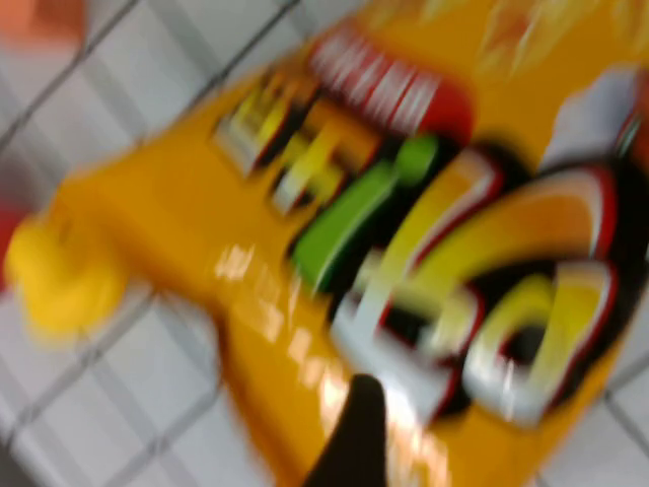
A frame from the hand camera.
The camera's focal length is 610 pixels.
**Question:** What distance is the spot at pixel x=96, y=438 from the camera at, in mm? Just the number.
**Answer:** 270

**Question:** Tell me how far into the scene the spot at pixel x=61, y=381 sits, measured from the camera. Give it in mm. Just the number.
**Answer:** 273

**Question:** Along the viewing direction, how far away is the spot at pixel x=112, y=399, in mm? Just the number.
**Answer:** 268

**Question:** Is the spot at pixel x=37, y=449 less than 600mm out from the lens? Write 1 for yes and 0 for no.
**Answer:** 1

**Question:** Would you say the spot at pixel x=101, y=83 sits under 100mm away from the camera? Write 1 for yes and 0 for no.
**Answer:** 0

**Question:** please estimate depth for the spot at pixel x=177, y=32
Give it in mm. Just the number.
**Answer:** 242

